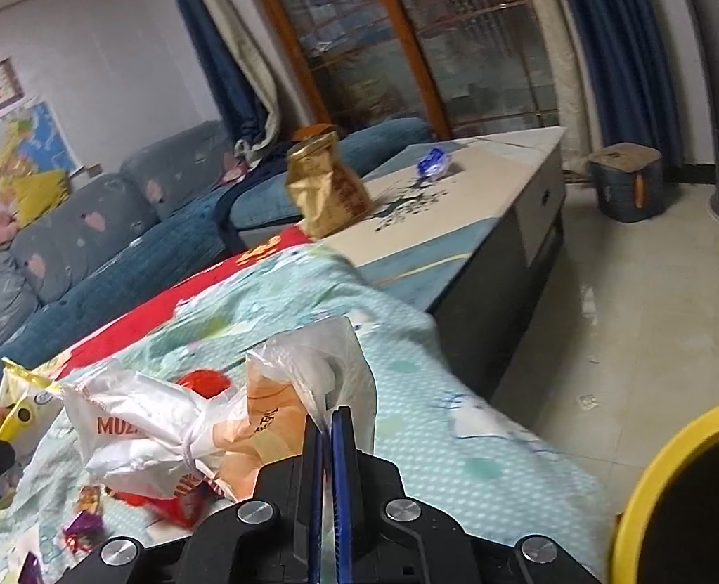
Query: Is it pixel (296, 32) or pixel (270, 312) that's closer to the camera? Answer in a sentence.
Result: The closer one is pixel (270, 312).
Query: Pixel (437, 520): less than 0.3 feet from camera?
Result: yep
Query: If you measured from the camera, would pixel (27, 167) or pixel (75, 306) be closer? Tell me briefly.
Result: Closer: pixel (75, 306)
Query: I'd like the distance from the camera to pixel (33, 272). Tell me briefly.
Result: Somewhere near 6.7 feet.
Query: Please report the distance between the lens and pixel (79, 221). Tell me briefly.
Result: 7.5 feet from the camera.
